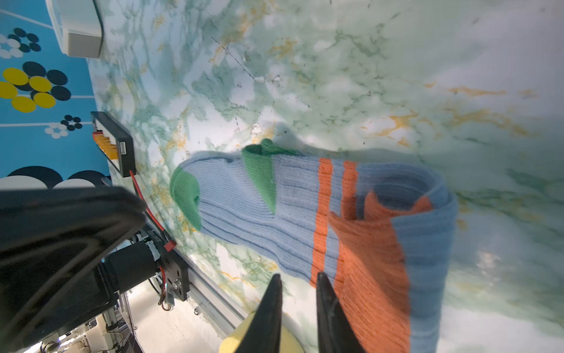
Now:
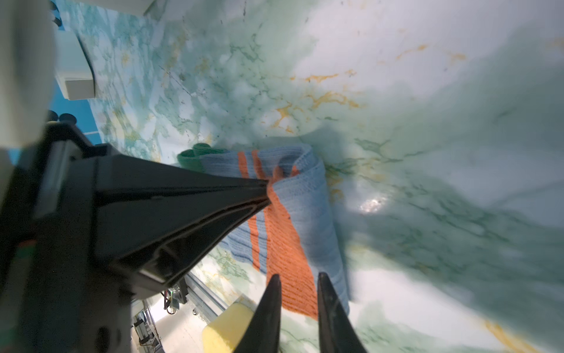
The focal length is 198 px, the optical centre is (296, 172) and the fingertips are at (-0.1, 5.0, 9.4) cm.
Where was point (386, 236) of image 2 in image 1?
[519, 282]
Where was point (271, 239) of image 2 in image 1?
[350, 266]
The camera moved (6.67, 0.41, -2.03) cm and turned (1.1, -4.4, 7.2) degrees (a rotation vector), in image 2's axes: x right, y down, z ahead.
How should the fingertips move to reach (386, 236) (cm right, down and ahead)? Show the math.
Same point in image 1: (519, 282)
Lens distortion: small
Without the rotation = (519, 282) rotated by (-1.1, 4.4, -7.2) degrees = (574, 265)
Shift in x = 574 − 386 = 188 px
Pixels from centre = 574 − 296 = 278 px
Depth = (focal length × move right − pixels from centre × move ahead) ÷ shift = (198 × 6.67 − 278 × (-2.03)) ÷ 188 = (1320.66 − (-564.34)) ÷ 188 = 1885 ÷ 188 = 10.0 cm
Right of the camera = (x − centre x) × depth ÷ focal length = (386 − 296) × 10.0 ÷ 198 = 4.5 cm
Down from the camera = (y − centre y) × depth ÷ focal length = (236 − 172) × 10.0 ÷ 198 = 3.2 cm
Offset = (right, down, depth) − fingertips = (4.5, 3.2, 10.0) − (-0.1, 5.0, 9.4) = (4.6, -1.8, 0.6) cm
Would the fingertips close on that exact spot? maybe
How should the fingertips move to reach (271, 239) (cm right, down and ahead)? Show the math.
Same point in image 1: (350, 266)
Lens distortion: small
Without the rotation = (350, 266) rotated by (-1.1, 4.4, -7.2) degrees = (379, 265)
Shift in x = 379 − 271 = 108 px
Pixels from centre = 379 − 296 = 83 px
Depth = (focal length × move right − pixels from centre × move ahead) ÷ shift = (198 × 6.67 − 83 × (-2.03)) ÷ 108 = (1320.66 − (-168.49)) ÷ 108 = 1489.15 ÷ 108 = 13.8 cm
Right of the camera ≈ -1.8 cm
Down from the camera ≈ 4.4 cm
Offset = (right, down, depth) − fingertips = (-1.8, 4.4, 13.8) − (-0.1, 5.0, 9.4) = (-1.7, -0.6, 4.4) cm
Would the fingertips close on that exact spot? no
